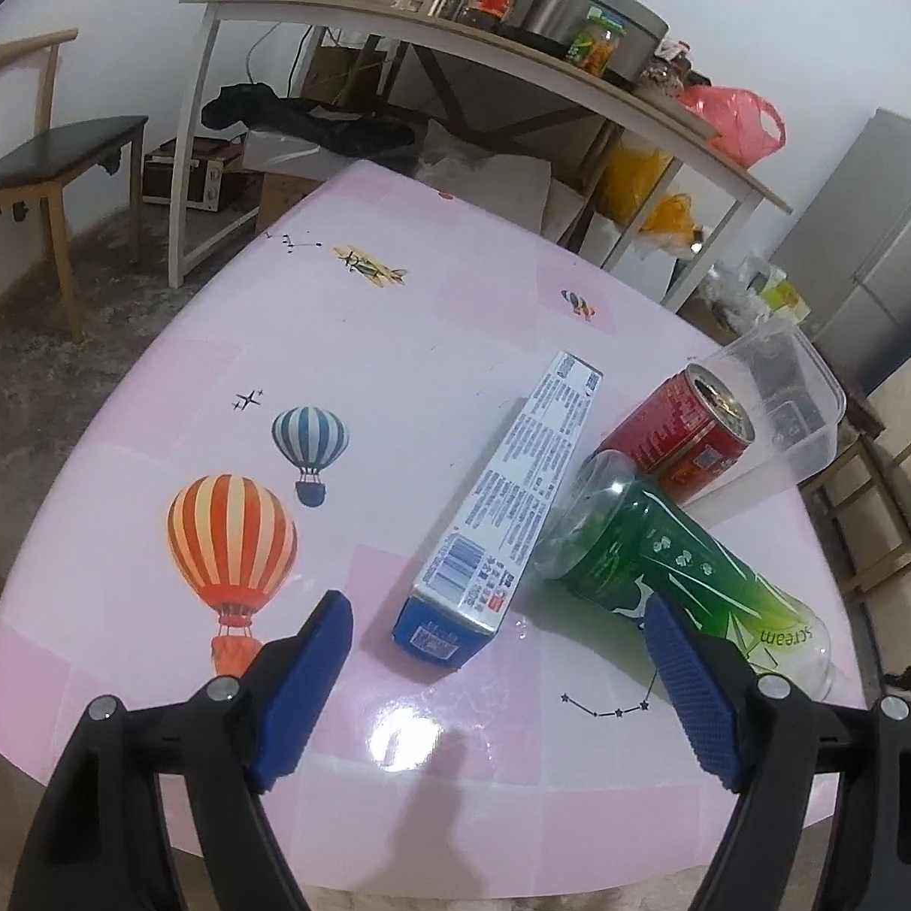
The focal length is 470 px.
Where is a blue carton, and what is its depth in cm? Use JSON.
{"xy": [505, 512], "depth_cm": 19.7}
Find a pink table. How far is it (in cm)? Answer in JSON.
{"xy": [121, 526], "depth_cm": 15.5}
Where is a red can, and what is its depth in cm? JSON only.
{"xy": [678, 436], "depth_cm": 24.7}
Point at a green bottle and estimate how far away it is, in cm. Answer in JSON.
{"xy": [678, 570], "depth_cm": 20.2}
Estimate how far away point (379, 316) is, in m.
0.323
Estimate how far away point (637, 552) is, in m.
0.202
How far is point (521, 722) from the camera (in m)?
0.190
